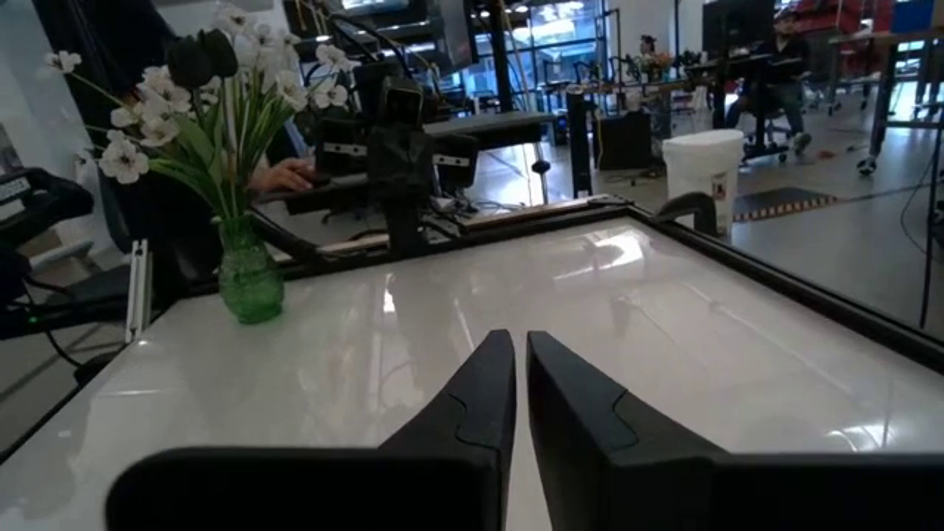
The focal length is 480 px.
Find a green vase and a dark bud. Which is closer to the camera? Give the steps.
Green vase: at (251, 279), depth ≈ 58.6 cm
Dark bud: at (188, 59), depth ≈ 43.7 cm
Comparison: 43.7 < 58.6
Closer to the camera: dark bud
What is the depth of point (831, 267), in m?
2.383
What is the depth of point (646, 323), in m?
0.462
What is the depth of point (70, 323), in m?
0.722
